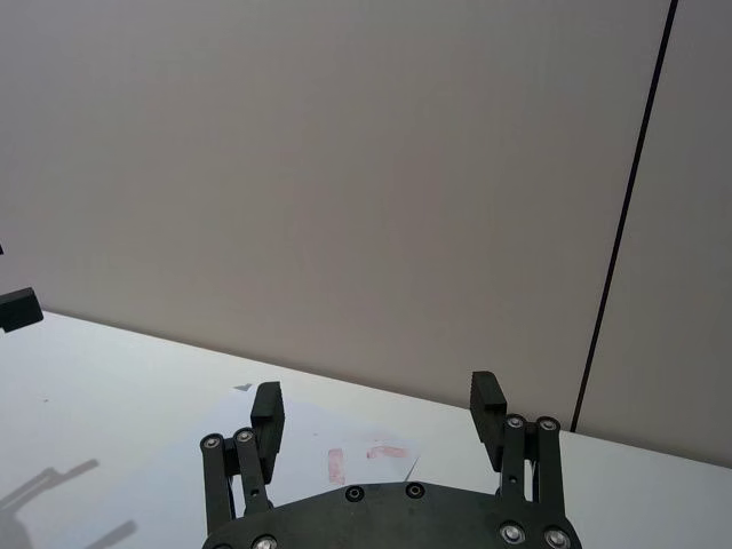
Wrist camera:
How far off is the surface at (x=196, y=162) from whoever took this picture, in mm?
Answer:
463
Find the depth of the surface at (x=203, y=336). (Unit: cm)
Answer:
54.8
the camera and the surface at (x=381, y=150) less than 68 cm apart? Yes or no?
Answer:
Yes.
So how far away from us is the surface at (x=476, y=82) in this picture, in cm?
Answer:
34.9
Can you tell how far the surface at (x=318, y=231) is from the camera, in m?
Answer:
0.445
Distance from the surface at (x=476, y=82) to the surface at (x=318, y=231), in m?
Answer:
0.195
